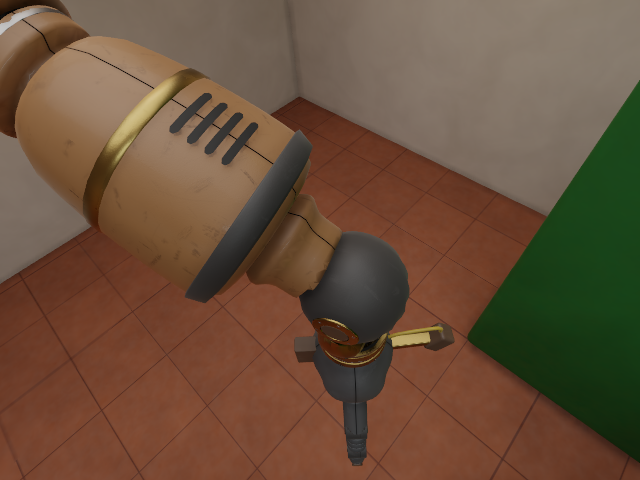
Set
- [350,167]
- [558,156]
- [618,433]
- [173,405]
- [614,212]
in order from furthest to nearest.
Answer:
[350,167], [558,156], [173,405], [618,433], [614,212]

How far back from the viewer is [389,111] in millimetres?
2423

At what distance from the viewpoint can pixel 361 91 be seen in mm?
2488

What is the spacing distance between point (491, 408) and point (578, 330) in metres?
0.559

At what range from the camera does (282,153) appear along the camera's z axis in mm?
182

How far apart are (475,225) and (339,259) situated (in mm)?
2061

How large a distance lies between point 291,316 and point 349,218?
2.333 ft

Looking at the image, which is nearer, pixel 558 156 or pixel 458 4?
pixel 458 4

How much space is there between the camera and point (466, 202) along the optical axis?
2182mm

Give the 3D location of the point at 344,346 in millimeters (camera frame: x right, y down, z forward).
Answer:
(17, 74, 246)

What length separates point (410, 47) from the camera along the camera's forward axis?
79.60 inches

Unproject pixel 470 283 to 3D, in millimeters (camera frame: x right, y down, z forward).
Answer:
(781, 226, 1848)

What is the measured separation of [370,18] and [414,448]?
2.232m

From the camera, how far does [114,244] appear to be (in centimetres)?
216.6

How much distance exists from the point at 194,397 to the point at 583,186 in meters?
1.634

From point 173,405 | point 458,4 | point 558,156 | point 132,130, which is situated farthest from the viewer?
point 558,156

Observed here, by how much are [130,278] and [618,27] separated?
2.523m

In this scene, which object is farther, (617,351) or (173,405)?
(173,405)

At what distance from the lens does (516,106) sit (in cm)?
181.3

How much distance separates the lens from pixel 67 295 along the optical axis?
1.967 m

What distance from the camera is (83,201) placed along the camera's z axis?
0.573ft

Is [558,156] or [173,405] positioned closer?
[173,405]

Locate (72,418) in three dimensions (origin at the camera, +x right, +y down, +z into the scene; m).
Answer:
(-1.096, 0.790, 1.577)
